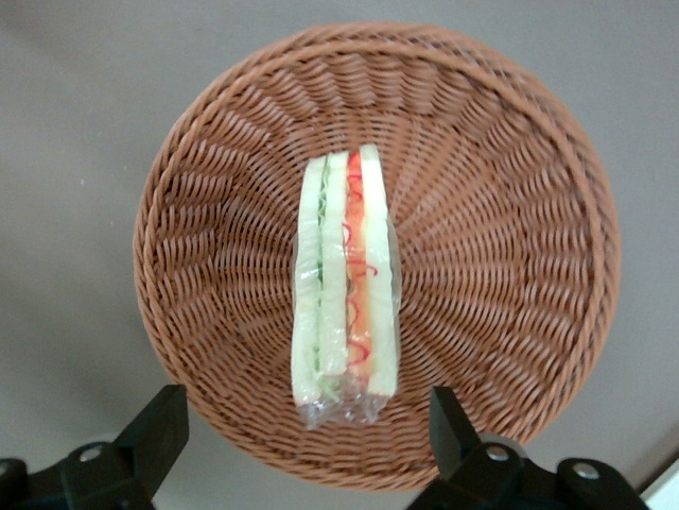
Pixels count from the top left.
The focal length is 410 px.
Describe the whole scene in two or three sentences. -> A round brown woven basket sits on a plain grey surface, with a sandwich in clear wrapping lying inside it. The sandwich shows white bread with green and orange-red filling. Two black gripper fingers come in from the bottom corners of the view.
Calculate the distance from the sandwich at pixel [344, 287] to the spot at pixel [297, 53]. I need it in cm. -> Approx. 12.9 centimetres.
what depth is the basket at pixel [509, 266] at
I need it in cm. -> Approx. 28.3 centimetres.
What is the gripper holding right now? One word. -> Nothing
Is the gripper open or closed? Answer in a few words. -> Open, fingers spread apart
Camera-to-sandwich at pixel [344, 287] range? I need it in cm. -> Approx. 20.4 centimetres.
